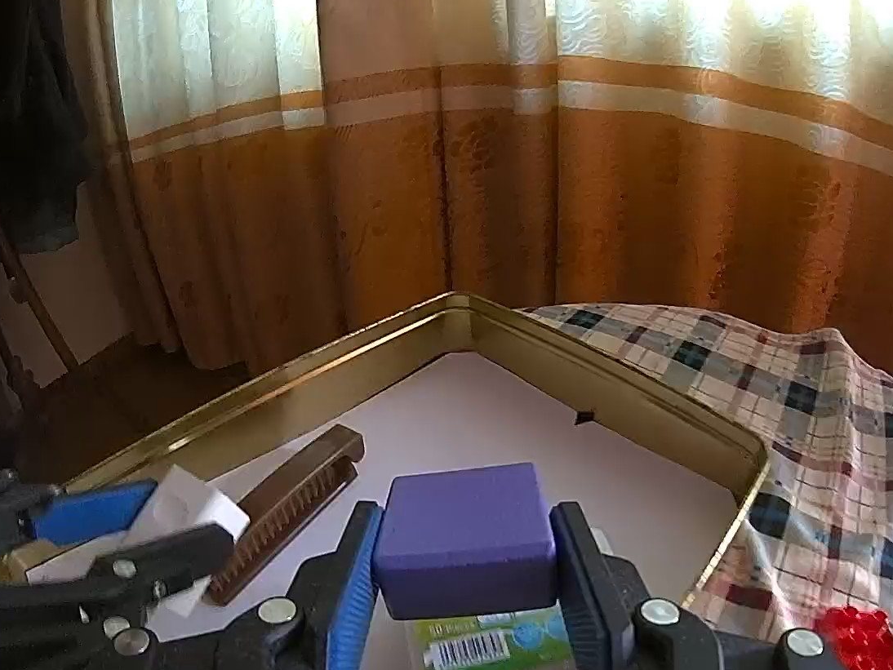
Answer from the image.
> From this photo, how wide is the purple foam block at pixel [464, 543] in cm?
3.8
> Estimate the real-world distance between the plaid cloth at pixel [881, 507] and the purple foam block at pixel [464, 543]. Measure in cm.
24.6
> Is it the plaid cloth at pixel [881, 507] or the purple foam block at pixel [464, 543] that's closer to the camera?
purple foam block
